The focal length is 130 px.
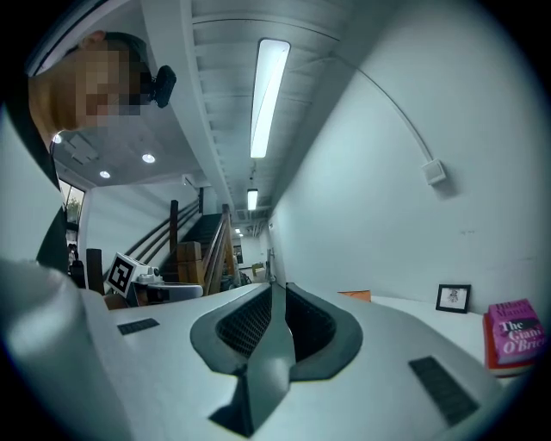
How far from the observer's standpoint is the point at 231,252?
294.9cm

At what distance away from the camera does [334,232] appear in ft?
3.724

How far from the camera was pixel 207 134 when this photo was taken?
117.1cm

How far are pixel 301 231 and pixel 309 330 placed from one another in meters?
1.854

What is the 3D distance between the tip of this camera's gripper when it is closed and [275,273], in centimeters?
432.8

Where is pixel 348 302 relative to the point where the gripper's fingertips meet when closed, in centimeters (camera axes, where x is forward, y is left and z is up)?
(-3.9, -5.2, 0.1)

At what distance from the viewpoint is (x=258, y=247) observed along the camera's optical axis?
477.4cm

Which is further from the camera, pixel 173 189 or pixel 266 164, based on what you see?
pixel 173 189

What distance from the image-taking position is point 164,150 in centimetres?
194.9

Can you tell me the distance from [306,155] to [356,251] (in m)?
1.222

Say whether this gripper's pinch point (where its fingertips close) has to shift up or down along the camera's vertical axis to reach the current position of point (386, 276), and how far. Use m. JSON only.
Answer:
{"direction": "down", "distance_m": 0.292}

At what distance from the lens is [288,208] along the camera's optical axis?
7.737ft

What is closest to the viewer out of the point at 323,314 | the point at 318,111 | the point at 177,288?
the point at 323,314

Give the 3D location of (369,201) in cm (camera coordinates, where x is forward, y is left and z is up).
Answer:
(72.4, -60.2, 11.8)

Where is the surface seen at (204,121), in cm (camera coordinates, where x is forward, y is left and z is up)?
(104.4, 73.2, 102.1)

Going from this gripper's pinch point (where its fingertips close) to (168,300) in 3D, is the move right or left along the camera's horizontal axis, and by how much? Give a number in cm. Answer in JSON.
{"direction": "left", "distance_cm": 18.2}

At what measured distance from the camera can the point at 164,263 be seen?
86.79 inches

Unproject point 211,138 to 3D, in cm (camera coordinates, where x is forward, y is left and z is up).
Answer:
(133.8, 78.6, 100.3)

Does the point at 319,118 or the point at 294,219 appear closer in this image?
the point at 319,118

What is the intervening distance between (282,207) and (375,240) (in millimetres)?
2118

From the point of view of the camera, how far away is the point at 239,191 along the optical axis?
3.109 m

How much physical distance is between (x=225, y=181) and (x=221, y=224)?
831 mm

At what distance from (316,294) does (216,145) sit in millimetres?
2058

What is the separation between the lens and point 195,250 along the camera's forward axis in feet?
3.093

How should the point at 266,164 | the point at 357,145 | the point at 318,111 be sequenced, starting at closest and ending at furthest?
the point at 357,145, the point at 318,111, the point at 266,164

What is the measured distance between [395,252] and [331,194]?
70.8 cm

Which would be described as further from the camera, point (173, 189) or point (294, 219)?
point (173, 189)
